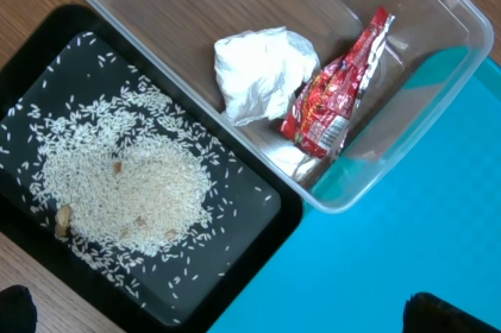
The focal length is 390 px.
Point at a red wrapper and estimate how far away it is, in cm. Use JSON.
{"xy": [317, 123], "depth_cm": 34.0}
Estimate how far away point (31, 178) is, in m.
0.35
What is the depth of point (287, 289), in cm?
37.1
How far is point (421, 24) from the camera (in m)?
0.31
